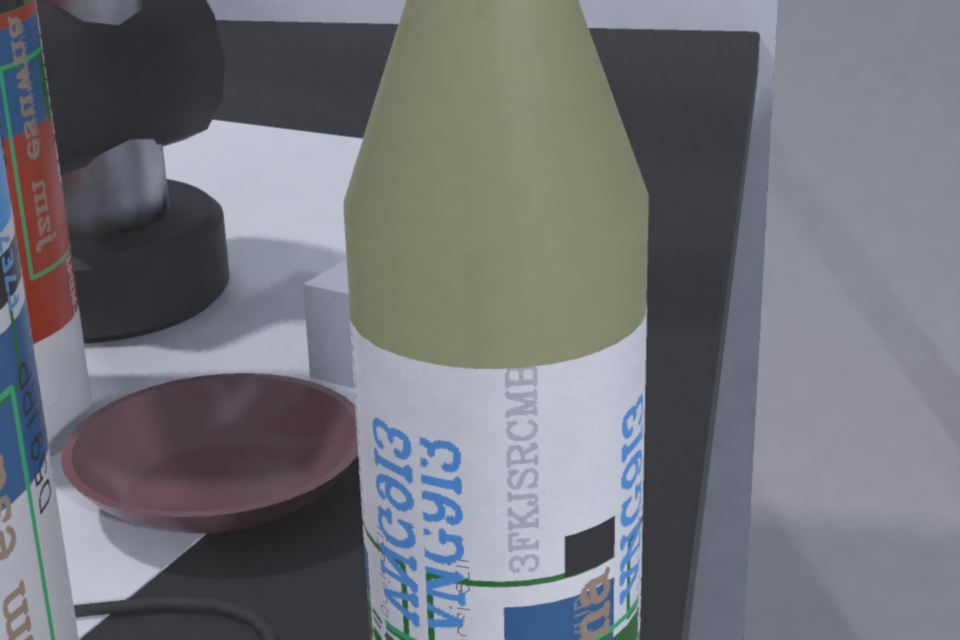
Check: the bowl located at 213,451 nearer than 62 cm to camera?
Yes.
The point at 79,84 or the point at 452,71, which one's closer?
The point at 452,71.
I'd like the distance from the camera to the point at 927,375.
About 217.9 cm.
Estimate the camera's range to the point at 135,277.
About 57.1 cm.
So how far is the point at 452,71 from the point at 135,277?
About 32.0 cm.
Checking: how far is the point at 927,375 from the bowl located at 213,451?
About 183.3 cm.
